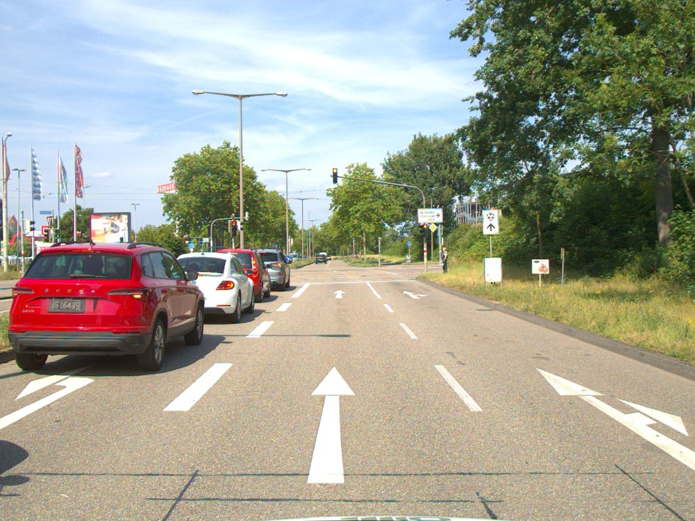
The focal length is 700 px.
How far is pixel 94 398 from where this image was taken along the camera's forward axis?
7368 mm

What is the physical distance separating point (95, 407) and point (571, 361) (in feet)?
21.4

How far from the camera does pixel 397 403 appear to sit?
722 cm

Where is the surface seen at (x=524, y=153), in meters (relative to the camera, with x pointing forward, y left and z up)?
(26.76, -6.78, 3.92)

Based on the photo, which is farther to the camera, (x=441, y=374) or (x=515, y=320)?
(x=515, y=320)

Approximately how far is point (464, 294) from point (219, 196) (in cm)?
5606

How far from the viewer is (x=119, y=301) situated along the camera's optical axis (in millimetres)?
8491

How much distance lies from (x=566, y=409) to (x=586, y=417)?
1.26 feet

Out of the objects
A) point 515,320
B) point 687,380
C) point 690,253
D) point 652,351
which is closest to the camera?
point 687,380

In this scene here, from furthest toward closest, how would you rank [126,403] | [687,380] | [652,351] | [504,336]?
[504,336]
[652,351]
[687,380]
[126,403]

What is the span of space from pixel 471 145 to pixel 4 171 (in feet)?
145

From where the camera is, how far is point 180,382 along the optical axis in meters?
8.36

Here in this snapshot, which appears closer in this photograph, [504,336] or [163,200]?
[504,336]

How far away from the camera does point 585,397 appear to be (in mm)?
7550

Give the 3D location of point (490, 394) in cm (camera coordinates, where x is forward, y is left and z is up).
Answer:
(774, -158, -141)

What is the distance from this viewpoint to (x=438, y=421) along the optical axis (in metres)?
6.44

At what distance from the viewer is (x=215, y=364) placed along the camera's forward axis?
9661 millimetres

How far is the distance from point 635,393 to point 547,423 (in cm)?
193

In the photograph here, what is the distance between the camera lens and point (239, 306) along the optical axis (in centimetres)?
1545

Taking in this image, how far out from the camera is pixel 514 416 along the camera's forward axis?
667 centimetres

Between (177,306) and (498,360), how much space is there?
469cm

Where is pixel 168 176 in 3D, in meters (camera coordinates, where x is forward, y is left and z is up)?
(76.98, 19.56, 8.74)
